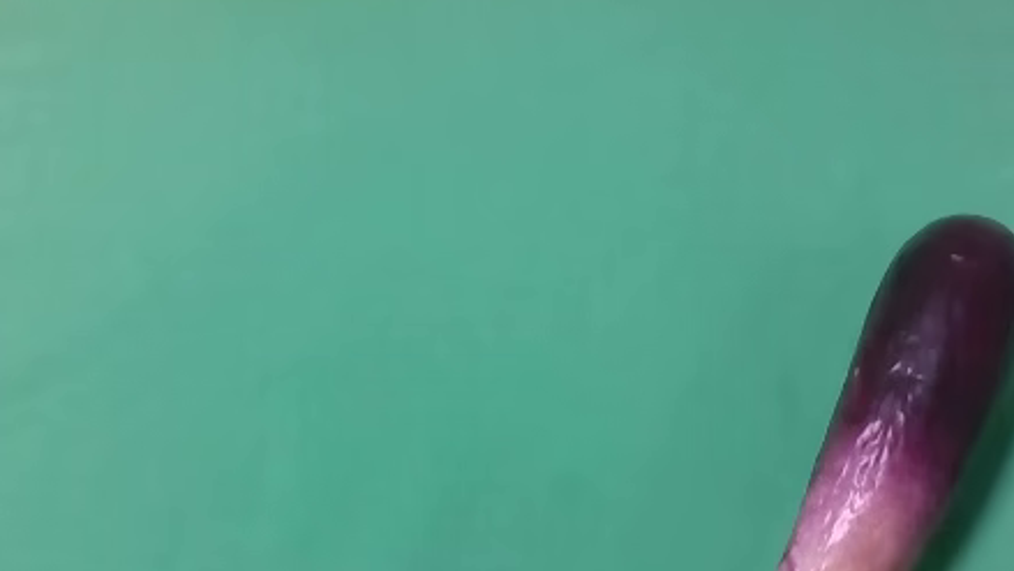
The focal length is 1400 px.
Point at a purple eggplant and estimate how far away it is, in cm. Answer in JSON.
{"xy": [888, 465], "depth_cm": 35.7}
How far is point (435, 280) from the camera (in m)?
0.419
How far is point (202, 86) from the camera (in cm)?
45.3
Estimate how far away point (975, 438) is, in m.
0.369
